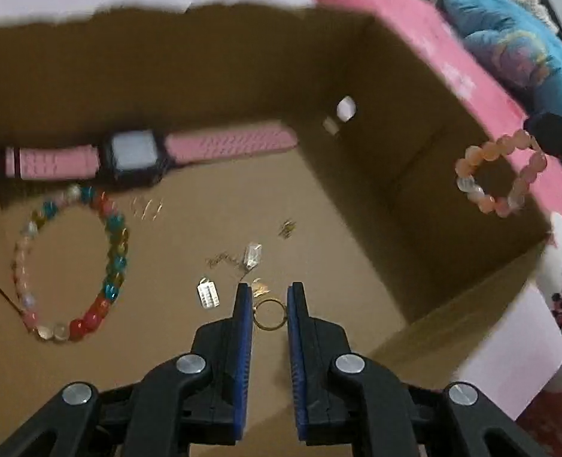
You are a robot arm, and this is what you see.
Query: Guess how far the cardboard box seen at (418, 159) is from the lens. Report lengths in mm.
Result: 270
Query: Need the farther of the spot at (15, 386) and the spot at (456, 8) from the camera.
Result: spot at (456, 8)
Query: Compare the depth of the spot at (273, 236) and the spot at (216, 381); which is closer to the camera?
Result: spot at (216, 381)
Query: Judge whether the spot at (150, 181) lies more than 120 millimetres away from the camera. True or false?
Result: true
